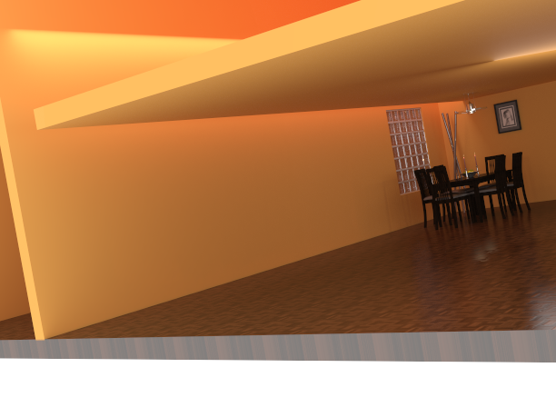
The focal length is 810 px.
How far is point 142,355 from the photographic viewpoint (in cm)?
601

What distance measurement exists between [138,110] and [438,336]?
122 inches

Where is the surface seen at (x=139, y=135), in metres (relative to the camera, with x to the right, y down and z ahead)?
(-1.36, -0.71, 7.85)

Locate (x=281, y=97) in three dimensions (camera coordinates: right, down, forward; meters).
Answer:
(0.03, -1.00, 7.30)

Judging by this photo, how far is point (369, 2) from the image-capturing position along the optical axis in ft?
14.6

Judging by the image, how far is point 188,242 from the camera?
8.21 m

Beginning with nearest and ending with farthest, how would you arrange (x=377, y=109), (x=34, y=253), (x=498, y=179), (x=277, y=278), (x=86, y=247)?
(x=34, y=253), (x=86, y=247), (x=277, y=278), (x=498, y=179), (x=377, y=109)

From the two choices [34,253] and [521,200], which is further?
[521,200]

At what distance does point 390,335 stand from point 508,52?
10.9ft

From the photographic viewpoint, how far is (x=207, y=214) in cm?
848

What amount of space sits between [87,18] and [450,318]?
460 cm

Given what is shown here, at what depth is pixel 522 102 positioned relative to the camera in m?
12.1

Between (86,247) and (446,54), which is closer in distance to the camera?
(446,54)

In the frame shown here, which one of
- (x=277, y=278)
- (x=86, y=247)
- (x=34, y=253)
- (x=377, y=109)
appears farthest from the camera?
(x=377, y=109)

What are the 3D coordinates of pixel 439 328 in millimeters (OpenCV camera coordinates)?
(905, 674, 4562)

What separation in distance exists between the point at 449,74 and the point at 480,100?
4853 millimetres

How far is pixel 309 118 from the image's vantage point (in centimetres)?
1014

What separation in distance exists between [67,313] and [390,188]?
19.1 ft

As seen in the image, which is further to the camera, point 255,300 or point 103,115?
point 255,300

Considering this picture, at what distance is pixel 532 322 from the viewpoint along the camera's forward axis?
431 cm

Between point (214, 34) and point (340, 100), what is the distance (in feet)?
5.21

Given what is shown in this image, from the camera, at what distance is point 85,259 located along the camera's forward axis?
23.5 feet

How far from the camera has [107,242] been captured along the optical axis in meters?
7.39
